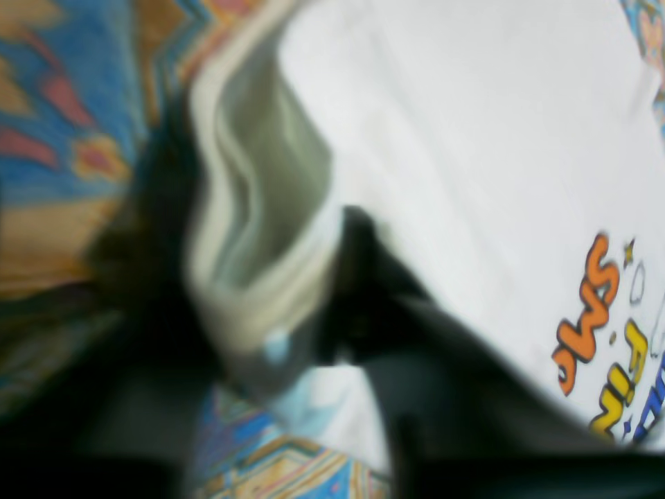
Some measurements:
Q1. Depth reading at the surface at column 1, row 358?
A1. Looks like 7.8 cm.

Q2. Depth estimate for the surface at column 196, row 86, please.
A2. I'd say 9.4 cm.

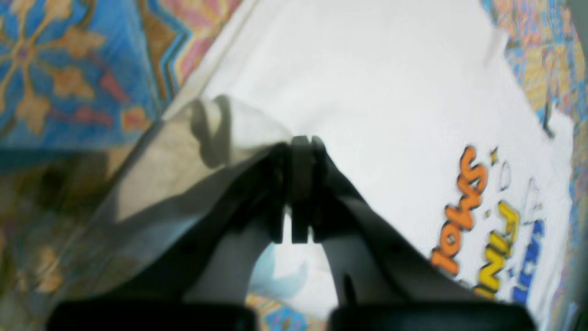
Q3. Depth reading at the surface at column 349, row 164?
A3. Looks like 19.1 cm.

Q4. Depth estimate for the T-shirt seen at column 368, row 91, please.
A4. I'd say 19.9 cm.

